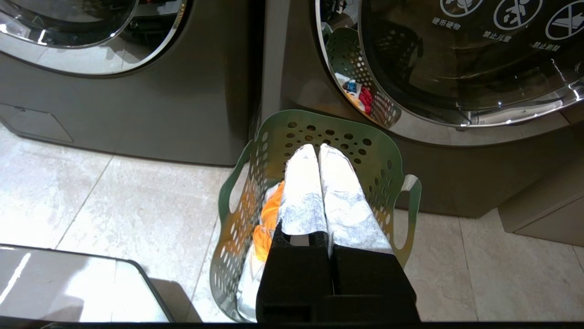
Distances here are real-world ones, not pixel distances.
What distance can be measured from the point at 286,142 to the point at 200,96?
204mm

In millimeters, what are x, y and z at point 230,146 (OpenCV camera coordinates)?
(-159, -49, 764)

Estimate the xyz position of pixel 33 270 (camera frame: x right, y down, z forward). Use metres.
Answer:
(-0.402, 0.163, 0.456)

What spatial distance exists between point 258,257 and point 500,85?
54.8 cm

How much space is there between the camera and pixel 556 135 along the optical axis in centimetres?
53.0

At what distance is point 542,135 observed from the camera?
529 mm

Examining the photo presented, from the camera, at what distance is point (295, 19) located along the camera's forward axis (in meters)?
0.439

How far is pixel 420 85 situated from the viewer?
48.9 cm

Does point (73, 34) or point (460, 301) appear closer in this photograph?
point (73, 34)

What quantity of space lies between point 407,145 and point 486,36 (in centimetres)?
24.3

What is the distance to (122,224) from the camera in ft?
2.371

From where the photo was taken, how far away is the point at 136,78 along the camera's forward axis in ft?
1.912

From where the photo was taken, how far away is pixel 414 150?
0.611m

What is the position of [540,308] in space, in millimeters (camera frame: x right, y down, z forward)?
(619, 352, 717)

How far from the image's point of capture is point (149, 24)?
0.482 metres

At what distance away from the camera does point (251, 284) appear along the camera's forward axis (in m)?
0.593

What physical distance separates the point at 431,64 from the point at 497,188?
0.420m

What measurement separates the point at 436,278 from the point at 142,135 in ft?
2.698

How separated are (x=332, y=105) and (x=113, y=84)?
0.448 metres

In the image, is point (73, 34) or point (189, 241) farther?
point (189, 241)
